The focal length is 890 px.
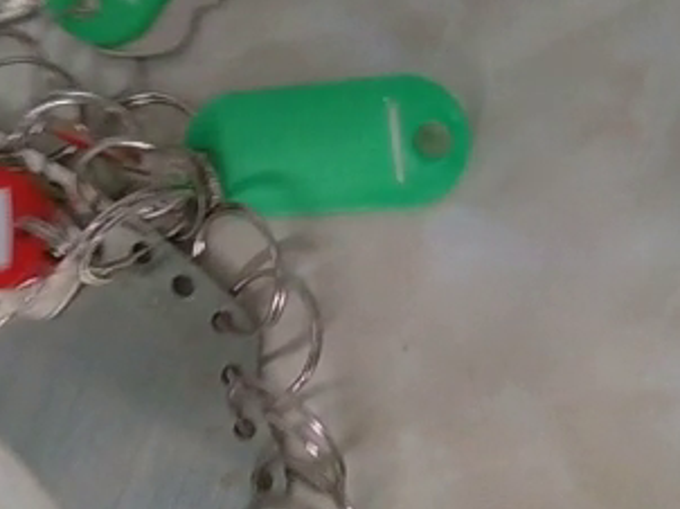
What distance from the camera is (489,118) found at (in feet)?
0.494

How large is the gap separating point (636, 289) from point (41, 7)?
117mm

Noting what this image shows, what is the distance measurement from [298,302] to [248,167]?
25 millimetres

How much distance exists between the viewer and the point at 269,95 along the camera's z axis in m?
0.150

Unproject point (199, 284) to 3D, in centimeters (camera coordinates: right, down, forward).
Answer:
(-2.6, 0.6, 16.0)

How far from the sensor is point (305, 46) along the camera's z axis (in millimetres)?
156

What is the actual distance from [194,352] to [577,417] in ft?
0.224

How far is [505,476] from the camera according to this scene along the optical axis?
5.97 inches

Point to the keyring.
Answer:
[278,352]

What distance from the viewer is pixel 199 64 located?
0.159 metres

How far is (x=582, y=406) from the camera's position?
5.86 inches

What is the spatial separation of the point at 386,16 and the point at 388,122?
0.020 m

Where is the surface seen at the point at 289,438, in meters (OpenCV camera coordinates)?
(-0.009, 0.033, 0.158)

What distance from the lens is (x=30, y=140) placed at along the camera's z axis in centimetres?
16.5

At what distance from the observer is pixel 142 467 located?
16.4 cm
